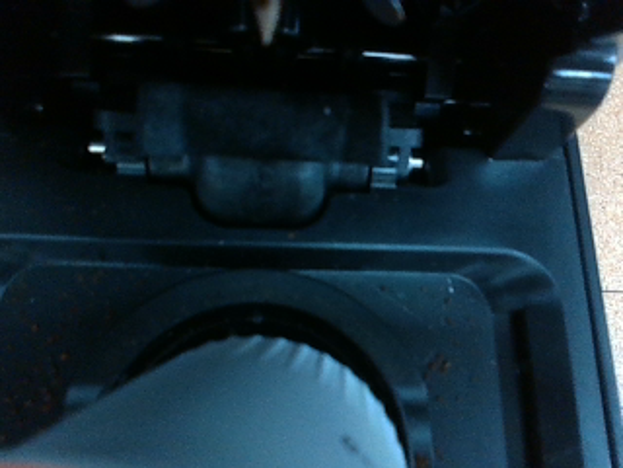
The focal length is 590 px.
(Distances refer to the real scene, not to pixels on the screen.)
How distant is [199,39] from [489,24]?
0.052m

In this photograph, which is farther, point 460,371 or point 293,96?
point 460,371

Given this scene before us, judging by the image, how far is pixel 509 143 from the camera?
0.346 feet

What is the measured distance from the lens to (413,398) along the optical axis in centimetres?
9.6

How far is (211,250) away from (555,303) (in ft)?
0.198

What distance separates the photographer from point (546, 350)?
0.104 meters

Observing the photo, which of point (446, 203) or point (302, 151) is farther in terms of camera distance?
point (446, 203)

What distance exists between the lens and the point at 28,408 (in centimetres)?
9.6

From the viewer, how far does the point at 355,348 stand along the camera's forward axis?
98 mm

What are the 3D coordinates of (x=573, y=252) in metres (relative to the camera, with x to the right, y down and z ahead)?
(0.045, 0.003, 0.107)

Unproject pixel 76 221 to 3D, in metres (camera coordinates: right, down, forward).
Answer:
(-0.040, -0.002, 0.098)

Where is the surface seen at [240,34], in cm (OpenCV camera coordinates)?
(-1.4, -3.4, 10.3)

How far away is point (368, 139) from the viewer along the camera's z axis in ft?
0.246

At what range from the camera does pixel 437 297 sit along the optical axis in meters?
0.111

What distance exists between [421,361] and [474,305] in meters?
0.015

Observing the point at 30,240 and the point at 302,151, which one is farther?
the point at 30,240

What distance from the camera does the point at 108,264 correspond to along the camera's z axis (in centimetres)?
10.5

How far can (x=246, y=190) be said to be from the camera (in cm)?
9.8

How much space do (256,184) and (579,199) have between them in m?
0.059
